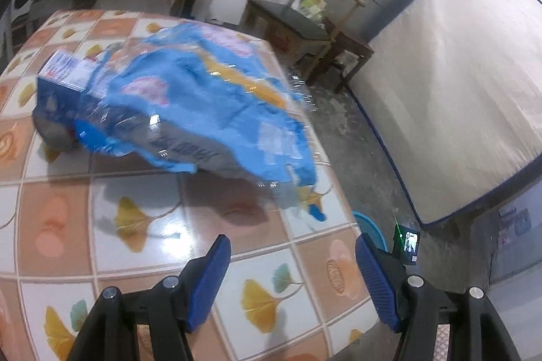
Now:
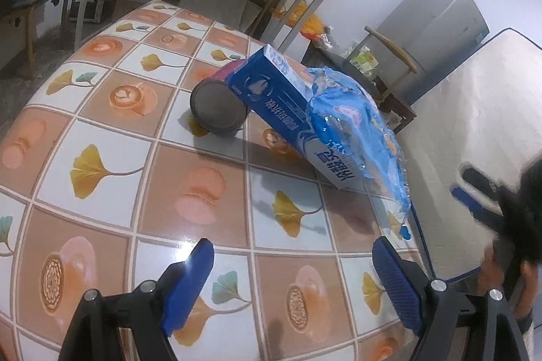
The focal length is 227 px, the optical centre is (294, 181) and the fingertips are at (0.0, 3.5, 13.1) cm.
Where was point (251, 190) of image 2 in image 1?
[93, 207]
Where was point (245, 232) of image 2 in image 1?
[88, 257]
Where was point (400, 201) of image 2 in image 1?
[290, 174]
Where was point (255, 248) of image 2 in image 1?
[98, 272]
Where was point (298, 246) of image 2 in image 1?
[145, 263]
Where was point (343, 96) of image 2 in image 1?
[146, 64]
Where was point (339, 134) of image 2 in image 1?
[105, 130]
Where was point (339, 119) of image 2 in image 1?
[114, 106]
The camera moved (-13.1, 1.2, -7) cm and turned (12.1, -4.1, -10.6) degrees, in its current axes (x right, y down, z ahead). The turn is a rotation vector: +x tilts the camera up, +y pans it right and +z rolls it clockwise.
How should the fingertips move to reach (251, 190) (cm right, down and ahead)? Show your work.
In image 1: (93, 207)
Lens distortion: too large to triangulate
Depth ≈ 22.1 cm
Right of the camera = (x - centre x) * depth / focal length = (251 - 294) * 22.1 / 227 = -4.2 cm
Down from the camera = (y - centre y) * depth / focal length = (190 - 181) * 22.1 / 227 = 0.9 cm
Offset = (right, down, depth) - fingertips = (-4.2, 0.9, 22.1) - (0.0, 3.5, 13.1) = (-4.2, -2.6, 9.0) cm
Between the fingers? no
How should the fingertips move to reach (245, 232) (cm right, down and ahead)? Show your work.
In image 1: (88, 257)
Lens distortion: too large to triangulate
Depth ≈ 18.9 cm
Right of the camera ≈ -4.2 cm
Down from the camera ≈ 4.5 cm
Offset = (right, down, depth) - fingertips = (-4.2, 4.5, 18.9) - (0.0, 3.5, 13.1) = (-4.2, 1.0, 5.8) cm
Between the fingers? no
